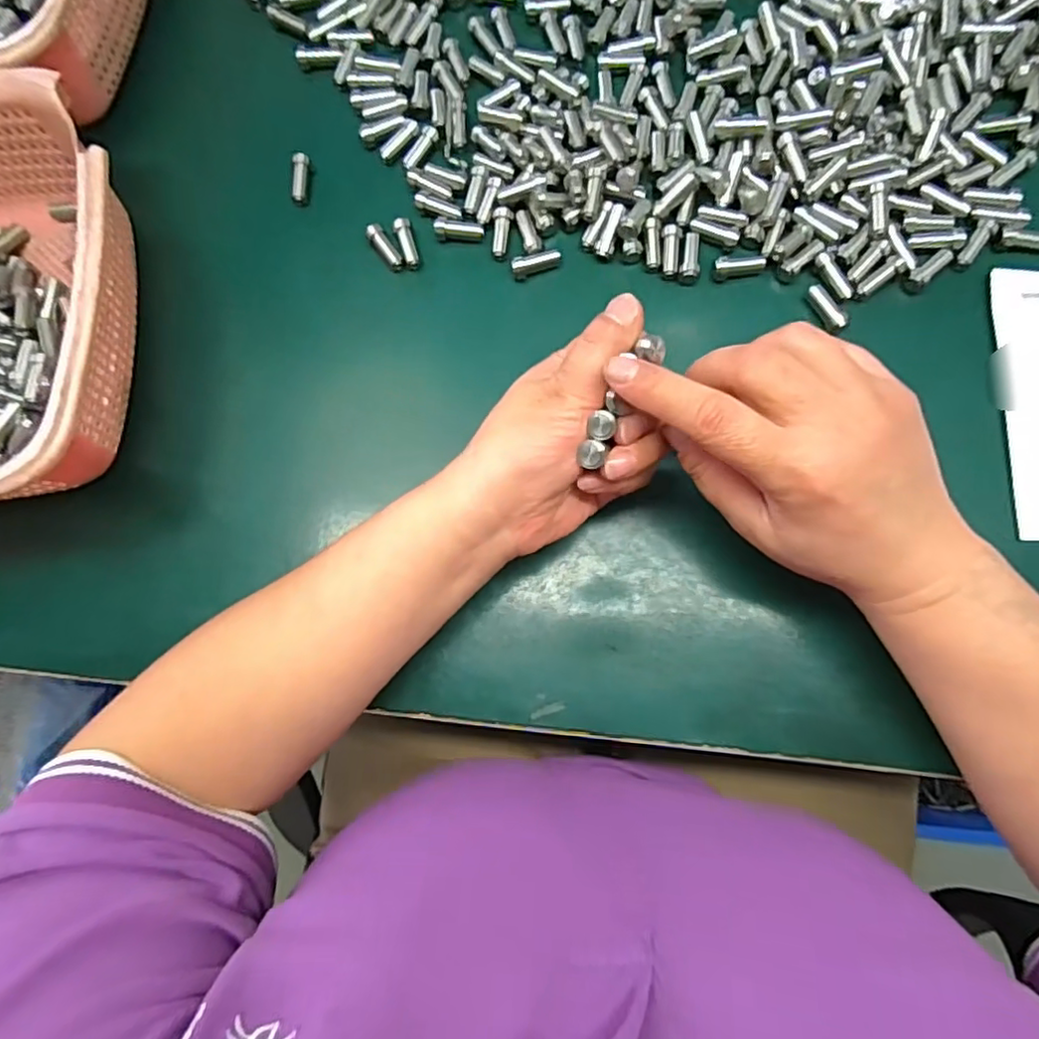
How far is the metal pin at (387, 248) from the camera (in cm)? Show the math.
Edges: (367, 225), (401, 271)
Real size ≈ 3.1 cm
Size in pixels = √((401 − 367)² + (271 − 225)²) = 57 px
Focal length ≈ 630 px
Distance from the camera = focal length × real size ÷ size in pixels = 630 × 3.1 ÷ 57 = 34.3 cm
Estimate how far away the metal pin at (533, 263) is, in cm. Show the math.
Edges: (511, 271), (561, 254)
Real size ≈ 2.9 cm
Size in pixels = √((561 − 511)² + (271 − 254)²) = 53 px
Distance from the camera = focal length × real size ÷ size in pixels = 630 × 2.9 ÷ 53 = 34.5 cm
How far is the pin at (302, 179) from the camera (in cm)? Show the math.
Edges: (301, 152), (300, 205)
Real size ≈ 3.0 cm
Size in pixels = √((301 − 300)² + (205 − 152)²) = 53 px
Distance from the camera = focal length × real size ÷ size in pixels = 630 × 3.0 ÷ 53 = 35.7 cm
